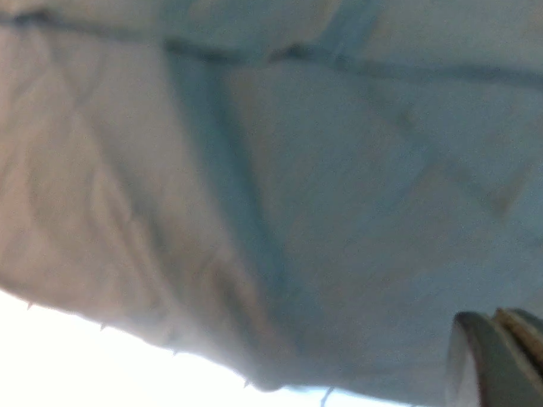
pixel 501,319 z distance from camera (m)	0.112
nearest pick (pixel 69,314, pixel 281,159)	pixel 281,159
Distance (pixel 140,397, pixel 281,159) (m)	0.179
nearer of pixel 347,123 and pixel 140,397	pixel 347,123
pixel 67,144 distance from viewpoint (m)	0.346
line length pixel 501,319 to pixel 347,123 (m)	0.200
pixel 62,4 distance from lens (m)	0.326
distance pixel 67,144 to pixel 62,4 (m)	0.084
